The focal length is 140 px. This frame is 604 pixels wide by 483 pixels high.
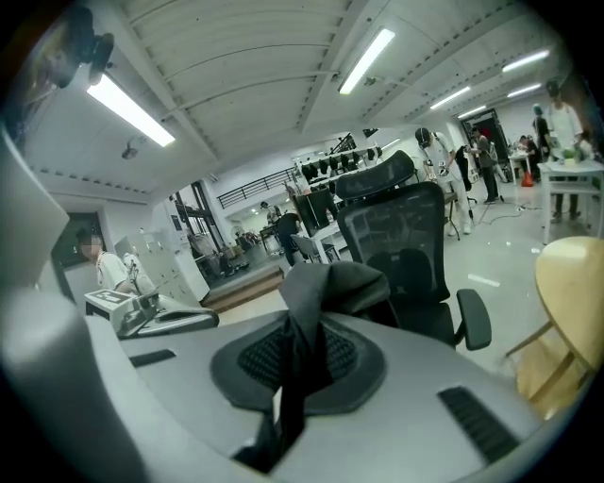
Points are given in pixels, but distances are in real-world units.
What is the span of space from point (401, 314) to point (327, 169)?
2.663 m

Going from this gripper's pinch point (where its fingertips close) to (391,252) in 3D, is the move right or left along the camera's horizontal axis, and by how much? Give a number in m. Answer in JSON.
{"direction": "right", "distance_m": 0.431}

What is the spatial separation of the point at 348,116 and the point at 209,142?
3171mm

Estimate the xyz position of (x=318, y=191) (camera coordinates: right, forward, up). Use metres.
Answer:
(0.206, 1.772, 0.618)

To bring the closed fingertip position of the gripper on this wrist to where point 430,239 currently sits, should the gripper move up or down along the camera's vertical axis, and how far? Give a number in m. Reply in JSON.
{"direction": "up", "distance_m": 0.052}

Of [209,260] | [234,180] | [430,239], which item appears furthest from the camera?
[234,180]

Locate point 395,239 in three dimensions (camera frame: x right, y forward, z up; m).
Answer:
(0.436, 0.595, -0.001)

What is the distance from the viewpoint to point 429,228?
19.12 inches

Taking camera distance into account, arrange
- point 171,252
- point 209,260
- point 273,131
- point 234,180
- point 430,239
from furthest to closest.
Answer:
1. point 234,180
2. point 209,260
3. point 273,131
4. point 171,252
5. point 430,239

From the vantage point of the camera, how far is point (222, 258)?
12.795ft

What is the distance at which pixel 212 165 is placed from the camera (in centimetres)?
240.0

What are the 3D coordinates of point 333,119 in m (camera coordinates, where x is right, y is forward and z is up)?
(0.734, 2.734, 2.825)

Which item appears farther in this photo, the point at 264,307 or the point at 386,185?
the point at 264,307

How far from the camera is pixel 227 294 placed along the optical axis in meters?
2.494

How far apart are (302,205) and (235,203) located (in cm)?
470.9

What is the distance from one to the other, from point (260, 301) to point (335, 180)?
2.494 metres

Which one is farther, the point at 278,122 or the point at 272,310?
the point at 278,122

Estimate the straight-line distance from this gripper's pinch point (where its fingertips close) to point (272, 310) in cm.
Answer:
203.7

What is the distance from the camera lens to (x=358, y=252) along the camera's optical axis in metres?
0.723

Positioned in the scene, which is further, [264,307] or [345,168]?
[345,168]

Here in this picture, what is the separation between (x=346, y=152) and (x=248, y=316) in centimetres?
331.6

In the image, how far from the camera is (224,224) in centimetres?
521.5

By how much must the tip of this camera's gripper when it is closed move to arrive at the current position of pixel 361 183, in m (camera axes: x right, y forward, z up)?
(0.279, 0.492, 0.307)

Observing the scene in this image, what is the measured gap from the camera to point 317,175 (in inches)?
93.62

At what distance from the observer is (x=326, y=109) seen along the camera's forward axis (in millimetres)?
2285

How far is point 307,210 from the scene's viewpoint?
1.578 metres

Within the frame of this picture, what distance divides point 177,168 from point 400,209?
136.76 inches
